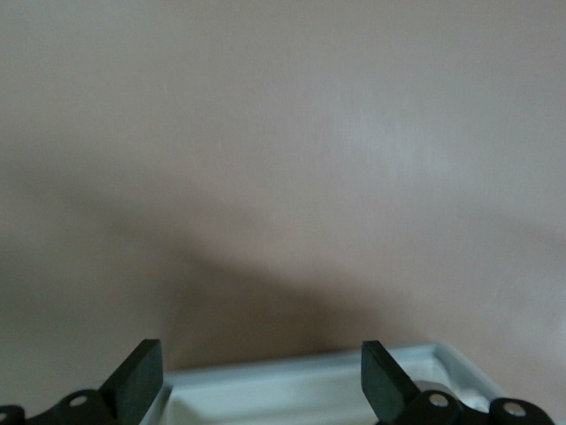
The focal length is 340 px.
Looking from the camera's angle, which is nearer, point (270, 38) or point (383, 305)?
point (270, 38)

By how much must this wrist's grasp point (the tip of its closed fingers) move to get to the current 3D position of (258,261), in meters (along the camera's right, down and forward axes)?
(-0.015, -0.020, 0.156)

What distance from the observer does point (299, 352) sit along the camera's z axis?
13.37 inches

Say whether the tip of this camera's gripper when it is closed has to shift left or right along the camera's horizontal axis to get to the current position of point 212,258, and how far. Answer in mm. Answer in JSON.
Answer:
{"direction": "left", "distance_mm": 57}

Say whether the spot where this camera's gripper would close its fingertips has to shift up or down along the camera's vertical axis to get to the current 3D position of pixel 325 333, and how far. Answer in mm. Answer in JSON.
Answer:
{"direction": "down", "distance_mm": 53}

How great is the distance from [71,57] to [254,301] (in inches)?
10.26

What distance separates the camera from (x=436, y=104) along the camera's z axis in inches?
12.01

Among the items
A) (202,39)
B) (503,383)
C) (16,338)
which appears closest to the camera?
(202,39)

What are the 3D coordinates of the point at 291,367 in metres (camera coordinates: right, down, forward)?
(0.005, 0.145, 0.328)

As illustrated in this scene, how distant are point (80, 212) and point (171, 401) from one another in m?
0.19

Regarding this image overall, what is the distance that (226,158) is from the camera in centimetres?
30.1

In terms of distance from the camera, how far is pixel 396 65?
0.974 ft

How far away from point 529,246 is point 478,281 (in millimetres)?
60

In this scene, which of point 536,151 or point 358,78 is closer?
point 358,78

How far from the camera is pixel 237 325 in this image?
1.083ft

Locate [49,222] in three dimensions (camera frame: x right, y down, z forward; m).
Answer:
(-0.209, 0.006, 0.300)

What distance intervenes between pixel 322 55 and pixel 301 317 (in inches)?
9.43

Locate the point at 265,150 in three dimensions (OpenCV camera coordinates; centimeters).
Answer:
(-1.8, -5.8, 30.2)

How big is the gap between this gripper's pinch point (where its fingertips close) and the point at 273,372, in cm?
18.2

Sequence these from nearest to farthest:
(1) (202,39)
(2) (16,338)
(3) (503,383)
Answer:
(1) (202,39) < (2) (16,338) < (3) (503,383)

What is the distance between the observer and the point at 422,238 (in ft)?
1.07

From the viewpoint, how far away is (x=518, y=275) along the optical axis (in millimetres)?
341

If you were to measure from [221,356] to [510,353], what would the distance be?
29.9cm

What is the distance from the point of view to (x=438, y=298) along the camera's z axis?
0.34 metres

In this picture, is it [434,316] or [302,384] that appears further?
[434,316]

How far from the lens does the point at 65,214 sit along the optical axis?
300 millimetres

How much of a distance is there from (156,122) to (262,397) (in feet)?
0.86
